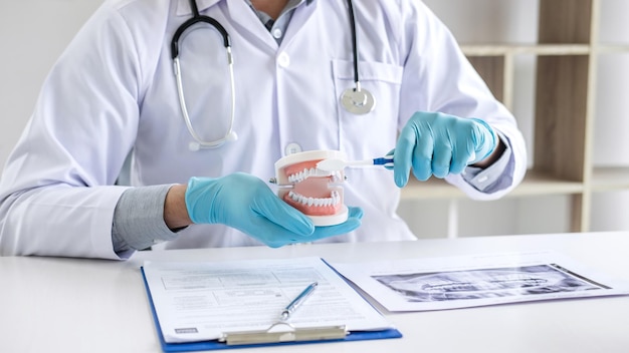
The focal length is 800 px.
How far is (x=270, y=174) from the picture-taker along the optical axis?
1.48 meters

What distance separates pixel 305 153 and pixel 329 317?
0.23 m

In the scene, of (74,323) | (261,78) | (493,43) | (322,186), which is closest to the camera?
(74,323)

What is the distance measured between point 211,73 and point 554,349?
825 mm

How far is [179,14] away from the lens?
4.72 ft

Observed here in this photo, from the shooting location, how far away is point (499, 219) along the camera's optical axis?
2.83 metres

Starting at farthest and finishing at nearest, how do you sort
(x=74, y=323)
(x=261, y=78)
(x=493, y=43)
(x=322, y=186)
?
(x=493, y=43) → (x=261, y=78) → (x=322, y=186) → (x=74, y=323)

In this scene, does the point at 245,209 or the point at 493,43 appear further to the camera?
the point at 493,43

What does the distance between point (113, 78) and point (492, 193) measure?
737 mm

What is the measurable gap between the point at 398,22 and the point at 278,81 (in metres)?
0.29

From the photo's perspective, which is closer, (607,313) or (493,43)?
(607,313)

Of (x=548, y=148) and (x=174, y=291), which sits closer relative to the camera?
(x=174, y=291)

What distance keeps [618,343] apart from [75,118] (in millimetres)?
916

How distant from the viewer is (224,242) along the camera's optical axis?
1448 millimetres

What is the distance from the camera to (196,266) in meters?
1.15

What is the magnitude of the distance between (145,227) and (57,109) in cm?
29

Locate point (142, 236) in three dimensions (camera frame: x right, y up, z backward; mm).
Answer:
(-259, -90, -1208)

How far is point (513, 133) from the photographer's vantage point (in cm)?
155

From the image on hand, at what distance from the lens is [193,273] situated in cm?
111

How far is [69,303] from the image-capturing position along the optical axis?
99 centimetres

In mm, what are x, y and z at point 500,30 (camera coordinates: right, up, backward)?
(618, 485, -2664)

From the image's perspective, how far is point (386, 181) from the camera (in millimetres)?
1564

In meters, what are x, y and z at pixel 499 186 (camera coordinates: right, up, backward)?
(0.35, -0.02, -1.53)
